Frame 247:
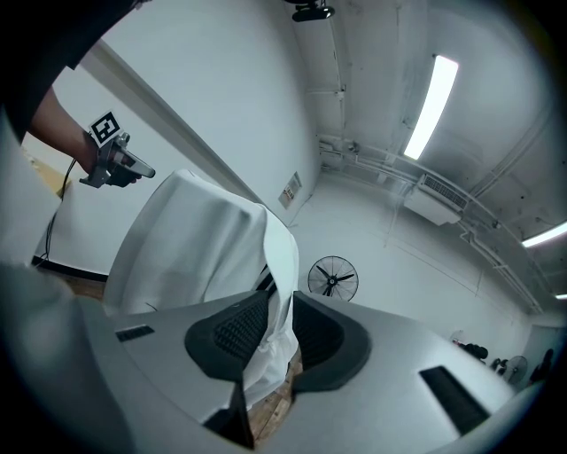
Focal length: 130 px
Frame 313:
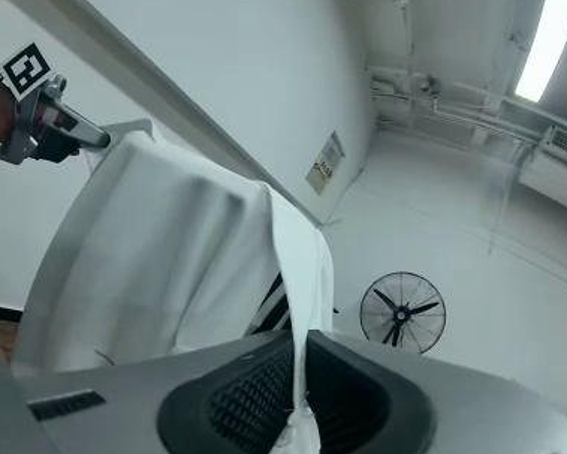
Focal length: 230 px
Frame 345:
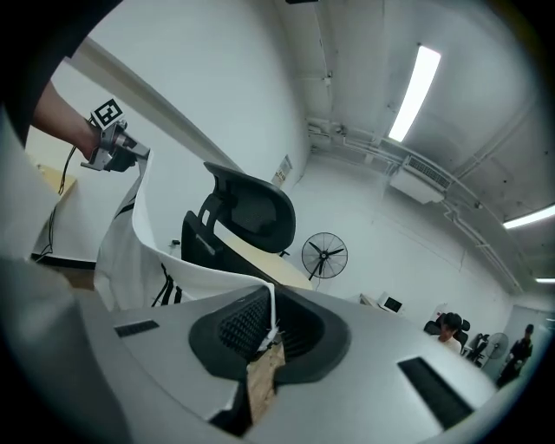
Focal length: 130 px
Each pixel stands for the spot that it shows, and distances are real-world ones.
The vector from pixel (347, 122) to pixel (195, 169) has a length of 2.56 meters.
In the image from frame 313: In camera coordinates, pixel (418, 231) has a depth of 2.22 meters.
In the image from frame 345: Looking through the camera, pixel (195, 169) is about 1.11 meters away.
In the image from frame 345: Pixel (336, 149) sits 2.54 meters from the camera.
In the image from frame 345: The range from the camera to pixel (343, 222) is 2.42 meters.
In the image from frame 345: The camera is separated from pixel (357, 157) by 2.40 meters.
